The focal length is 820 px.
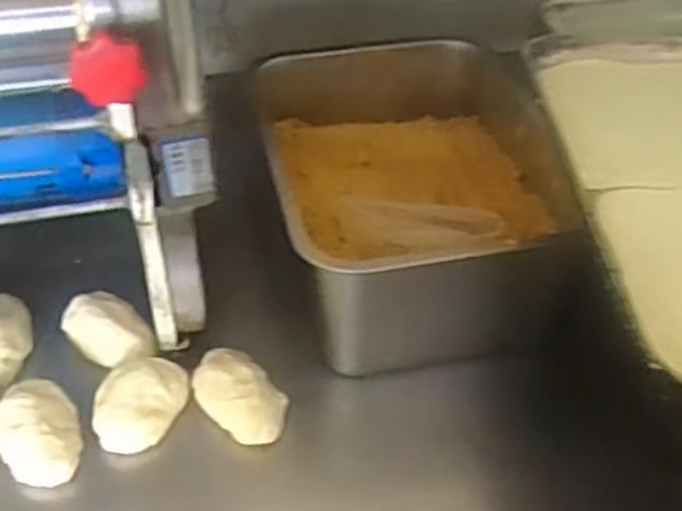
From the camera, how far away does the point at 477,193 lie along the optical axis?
778mm

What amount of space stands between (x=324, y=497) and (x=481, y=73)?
48.0 centimetres

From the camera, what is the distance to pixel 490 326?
0.703 m

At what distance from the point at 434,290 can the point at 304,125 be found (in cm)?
27.6

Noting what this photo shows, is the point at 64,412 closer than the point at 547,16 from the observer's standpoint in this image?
Yes

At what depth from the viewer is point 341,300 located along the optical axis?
647 millimetres

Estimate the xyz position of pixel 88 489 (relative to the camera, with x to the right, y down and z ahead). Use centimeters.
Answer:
(-20.3, 18.8, 65.2)

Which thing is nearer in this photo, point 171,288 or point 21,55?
point 21,55

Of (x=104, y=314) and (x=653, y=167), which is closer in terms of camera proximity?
(x=653, y=167)

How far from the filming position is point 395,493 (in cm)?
83.3

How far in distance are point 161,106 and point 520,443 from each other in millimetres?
439

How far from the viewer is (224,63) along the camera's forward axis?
3.656 ft

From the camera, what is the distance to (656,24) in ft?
2.703

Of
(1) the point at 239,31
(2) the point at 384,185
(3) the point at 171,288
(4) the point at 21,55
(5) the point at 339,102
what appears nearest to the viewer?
(4) the point at 21,55

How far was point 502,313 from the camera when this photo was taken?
0.694 m

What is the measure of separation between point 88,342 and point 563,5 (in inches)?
22.63

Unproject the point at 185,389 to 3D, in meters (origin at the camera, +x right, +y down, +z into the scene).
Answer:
(-0.129, 0.111, 0.677)

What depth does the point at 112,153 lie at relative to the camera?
711mm

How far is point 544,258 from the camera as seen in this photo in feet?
2.135

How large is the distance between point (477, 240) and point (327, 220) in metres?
0.180

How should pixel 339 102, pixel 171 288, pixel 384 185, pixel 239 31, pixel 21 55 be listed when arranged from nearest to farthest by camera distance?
1. pixel 21 55
2. pixel 171 288
3. pixel 384 185
4. pixel 339 102
5. pixel 239 31

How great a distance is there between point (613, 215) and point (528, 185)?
221 mm

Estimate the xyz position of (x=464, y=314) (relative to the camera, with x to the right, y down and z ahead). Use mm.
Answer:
(105, 50, 690)
